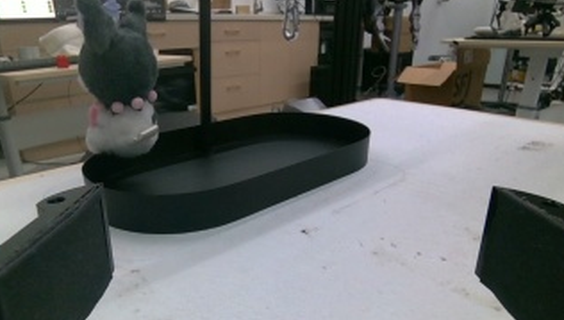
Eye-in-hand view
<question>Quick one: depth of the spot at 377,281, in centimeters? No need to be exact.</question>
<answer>21 cm</answer>
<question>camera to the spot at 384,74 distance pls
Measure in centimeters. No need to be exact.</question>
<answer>370 cm</answer>
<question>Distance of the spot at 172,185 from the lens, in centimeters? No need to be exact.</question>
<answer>34 cm</answer>
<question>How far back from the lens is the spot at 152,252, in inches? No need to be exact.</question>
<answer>9 in</answer>
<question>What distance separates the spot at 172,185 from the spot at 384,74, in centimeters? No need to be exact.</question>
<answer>362 cm</answer>
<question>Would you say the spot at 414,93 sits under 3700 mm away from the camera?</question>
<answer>Yes</answer>
